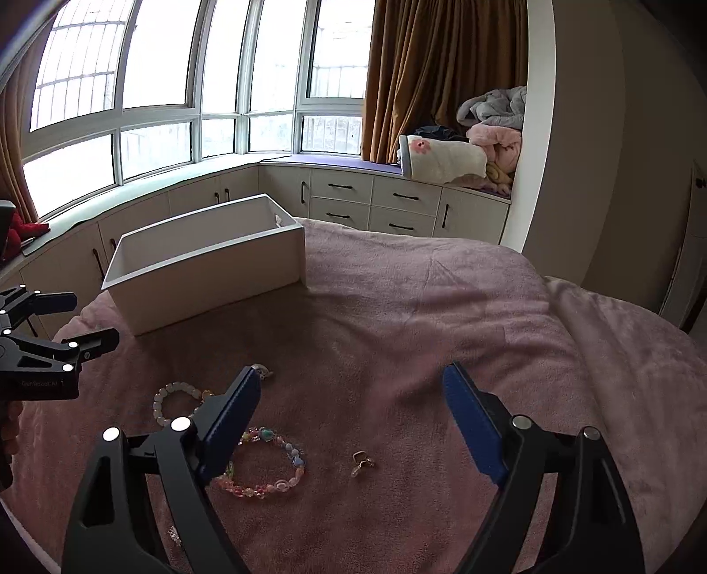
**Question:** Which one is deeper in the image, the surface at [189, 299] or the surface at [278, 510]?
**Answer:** The surface at [189, 299].

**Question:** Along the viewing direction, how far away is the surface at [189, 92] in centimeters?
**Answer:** 125.3 centimetres.

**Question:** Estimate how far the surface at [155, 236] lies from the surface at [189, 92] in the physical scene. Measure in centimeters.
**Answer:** 178.4 centimetres.

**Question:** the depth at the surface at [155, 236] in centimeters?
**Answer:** 37.4 centimetres.

